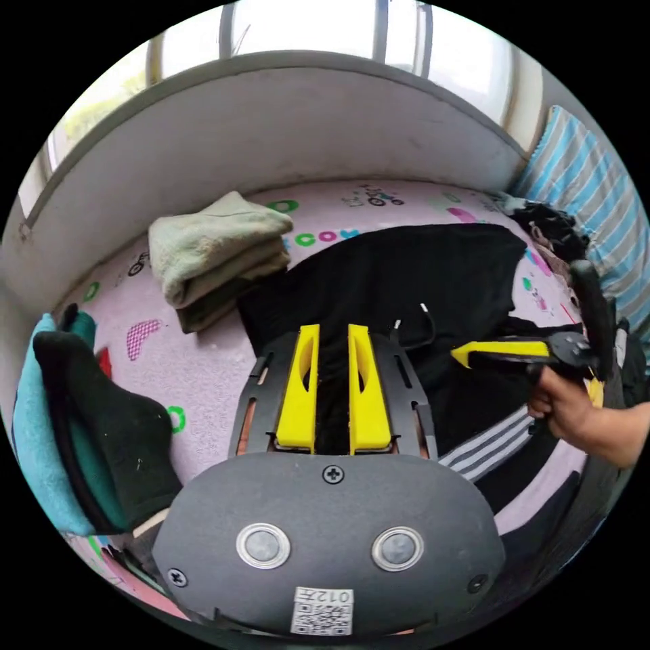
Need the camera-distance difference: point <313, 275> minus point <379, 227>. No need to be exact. -103 mm
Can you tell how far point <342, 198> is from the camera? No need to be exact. 471 mm
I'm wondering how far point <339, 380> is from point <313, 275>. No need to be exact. 171 mm
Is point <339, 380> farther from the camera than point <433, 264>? no
